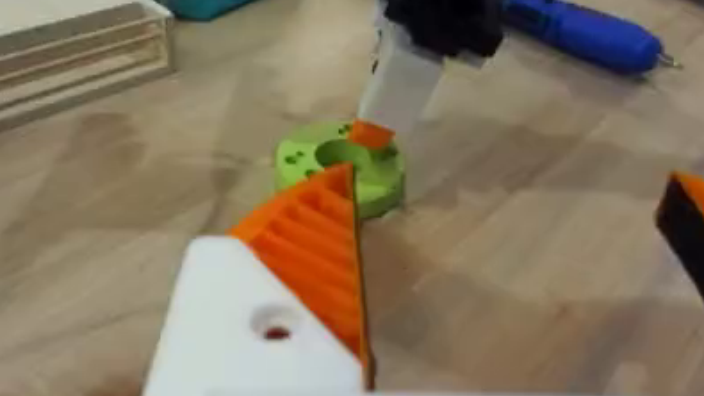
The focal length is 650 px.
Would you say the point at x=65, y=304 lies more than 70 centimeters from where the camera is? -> No
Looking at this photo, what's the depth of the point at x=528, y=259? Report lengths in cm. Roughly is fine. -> 41 centimeters
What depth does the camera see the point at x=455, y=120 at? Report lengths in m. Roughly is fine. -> 0.52 meters
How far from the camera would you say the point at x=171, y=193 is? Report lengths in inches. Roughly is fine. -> 17 inches
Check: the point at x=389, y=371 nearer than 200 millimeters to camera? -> No
